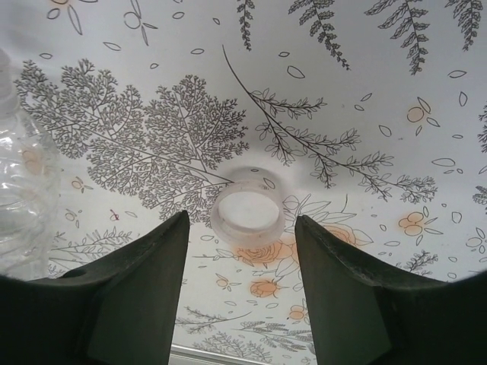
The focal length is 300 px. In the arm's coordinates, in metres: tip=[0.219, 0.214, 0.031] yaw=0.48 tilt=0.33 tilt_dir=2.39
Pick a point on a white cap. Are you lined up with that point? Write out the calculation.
White cap: at (9, 99)
Going straight down, the gripper lands at: (246, 193)
Error right in the image ≈ -0.120 m
Error up in the image ≈ 0.050 m
Image right, in the arm's axes = (cos(yaw), sin(yaw)) = (cos(0.48), sin(0.48)) = (0.887, 0.462)
Image up, in the arm's axes = (-sin(yaw), cos(yaw)) = (-0.462, 0.887)
Move = error right × image right + error up × image up = -0.120 × (0.887, 0.462) + 0.050 × (-0.462, 0.887) = (-0.130, -0.011) m
New position = tip + move = (0.219, 0.214) + (-0.130, -0.011) = (0.089, 0.203) m
Length of the move = √((-0.130)² + (-0.011)²) = 0.130 m
Lined up (within 0.02 m)? 0.130 ≥ 0.02, so no
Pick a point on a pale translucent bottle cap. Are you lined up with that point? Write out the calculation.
Pale translucent bottle cap: at (247, 220)
Going straight down, the gripper lands at: (246, 193)
Error right in the image ≈ 0.001 m
Error up in the image ≈ -0.018 m
Image right, in the arm's axes = (cos(yaw), sin(yaw)) = (cos(0.48), sin(0.48)) = (0.887, 0.462)
Image up, in the arm's axes = (-sin(yaw), cos(yaw)) = (-0.462, 0.887)
Move = error right × image right + error up × image up = 0.001 × (0.887, 0.462) + (-0.018) × (-0.462, 0.887) = (0.009, -0.016) m
New position = tip + move = (0.219, 0.214) + (0.009, -0.016) = (0.228, 0.198) m
Length of the move = √(0.009² + (-0.016)²) = 0.018 m
Lined up (within 0.02 m)? 0.018 < 0.02, so yes
